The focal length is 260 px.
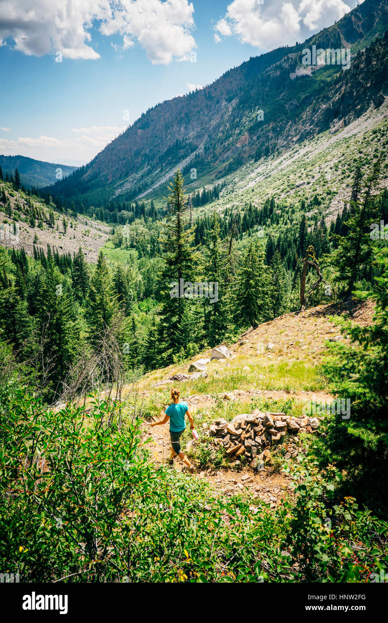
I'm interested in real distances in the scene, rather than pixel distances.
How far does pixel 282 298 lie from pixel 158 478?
2099 inches

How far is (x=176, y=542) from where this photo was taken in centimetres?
298

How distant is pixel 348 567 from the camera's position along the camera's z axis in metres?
2.56

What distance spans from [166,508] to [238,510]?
2.67 meters

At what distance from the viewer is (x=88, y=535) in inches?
118

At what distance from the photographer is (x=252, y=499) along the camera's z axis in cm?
514

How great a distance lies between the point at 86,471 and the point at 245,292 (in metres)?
24.1

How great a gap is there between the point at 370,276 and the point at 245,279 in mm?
37651

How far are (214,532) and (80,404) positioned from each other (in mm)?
8794

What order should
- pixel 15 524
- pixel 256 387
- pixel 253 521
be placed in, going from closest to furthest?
pixel 15 524 → pixel 253 521 → pixel 256 387

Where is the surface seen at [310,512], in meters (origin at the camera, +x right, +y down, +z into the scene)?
(1.44, 2.49, 3.21)

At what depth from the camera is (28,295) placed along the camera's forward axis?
2566 inches

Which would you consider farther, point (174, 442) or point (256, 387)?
point (256, 387)

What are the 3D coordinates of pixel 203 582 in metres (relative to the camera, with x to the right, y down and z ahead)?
(0.10, 2.69, 2.58)

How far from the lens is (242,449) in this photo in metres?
7.06

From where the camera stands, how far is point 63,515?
9.93ft

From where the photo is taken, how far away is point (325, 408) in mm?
5570

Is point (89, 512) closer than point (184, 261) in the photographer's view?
Yes

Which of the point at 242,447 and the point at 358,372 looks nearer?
the point at 358,372

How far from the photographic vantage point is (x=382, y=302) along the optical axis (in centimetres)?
513

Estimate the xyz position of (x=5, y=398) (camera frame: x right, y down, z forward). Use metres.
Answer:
(-4.06, 1.86, 5.57)

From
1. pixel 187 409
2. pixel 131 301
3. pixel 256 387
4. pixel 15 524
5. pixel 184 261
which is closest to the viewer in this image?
pixel 15 524

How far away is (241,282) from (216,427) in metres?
20.1
